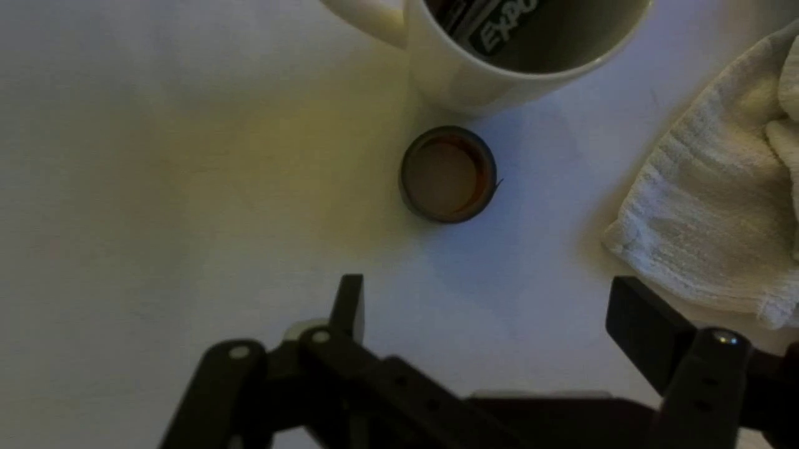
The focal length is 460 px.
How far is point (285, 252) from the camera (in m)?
0.24
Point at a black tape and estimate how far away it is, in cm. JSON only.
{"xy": [487, 172], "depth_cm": 22.2}
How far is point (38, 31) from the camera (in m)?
0.23
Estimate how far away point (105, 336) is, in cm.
24.0
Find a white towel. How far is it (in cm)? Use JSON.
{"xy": [718, 206], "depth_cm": 25.1}
